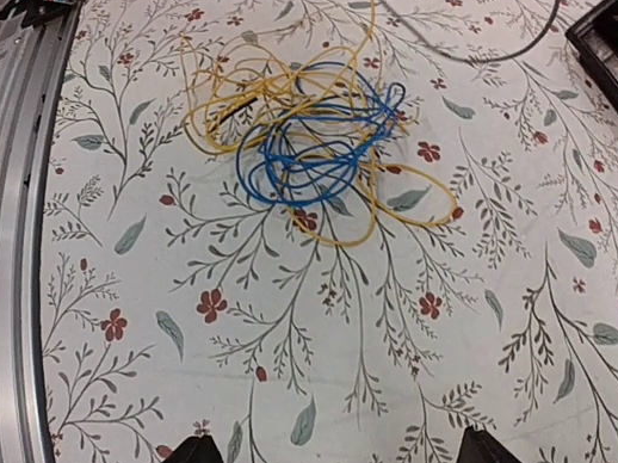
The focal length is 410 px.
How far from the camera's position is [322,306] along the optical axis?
8.66 inches

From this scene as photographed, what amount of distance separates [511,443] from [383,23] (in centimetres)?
33.2

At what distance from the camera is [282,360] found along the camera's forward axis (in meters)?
0.208

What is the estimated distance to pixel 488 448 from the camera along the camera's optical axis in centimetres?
7.6

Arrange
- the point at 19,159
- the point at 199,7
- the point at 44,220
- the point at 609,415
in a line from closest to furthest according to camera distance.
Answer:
the point at 609,415, the point at 44,220, the point at 19,159, the point at 199,7

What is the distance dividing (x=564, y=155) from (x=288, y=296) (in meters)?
0.224

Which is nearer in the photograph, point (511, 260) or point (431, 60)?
point (511, 260)

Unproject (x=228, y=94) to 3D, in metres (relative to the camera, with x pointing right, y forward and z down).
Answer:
(-0.061, 0.289, -0.102)

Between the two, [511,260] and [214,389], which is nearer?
[214,389]

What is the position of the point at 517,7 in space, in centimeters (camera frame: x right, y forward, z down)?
(21.0, 33.7, -23.3)

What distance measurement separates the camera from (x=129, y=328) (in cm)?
21.9

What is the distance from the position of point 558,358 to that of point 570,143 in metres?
0.165

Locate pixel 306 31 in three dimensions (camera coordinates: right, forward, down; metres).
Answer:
(-0.004, 0.319, -0.170)

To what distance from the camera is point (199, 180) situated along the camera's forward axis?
0.258 metres

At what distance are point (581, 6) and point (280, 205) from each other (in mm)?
423

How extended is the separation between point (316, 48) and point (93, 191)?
8.01 inches

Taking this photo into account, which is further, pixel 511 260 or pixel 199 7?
pixel 199 7

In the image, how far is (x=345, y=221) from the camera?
0.791ft

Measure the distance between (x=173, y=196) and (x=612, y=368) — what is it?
0.301 metres

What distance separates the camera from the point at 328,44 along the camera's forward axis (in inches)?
12.17

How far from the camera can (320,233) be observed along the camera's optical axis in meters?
0.238

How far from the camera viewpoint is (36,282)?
0.233 m

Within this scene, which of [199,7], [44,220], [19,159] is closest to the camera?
[44,220]
